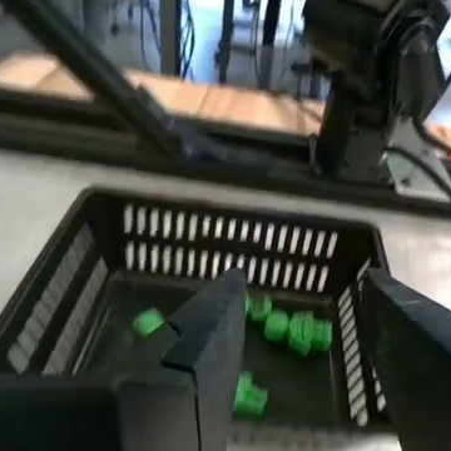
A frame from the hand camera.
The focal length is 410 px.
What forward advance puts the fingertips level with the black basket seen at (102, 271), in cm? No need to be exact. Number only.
10
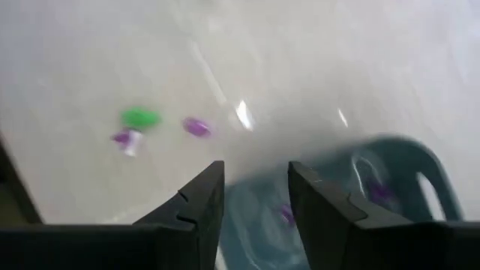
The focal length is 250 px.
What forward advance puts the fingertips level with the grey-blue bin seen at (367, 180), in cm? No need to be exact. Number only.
7
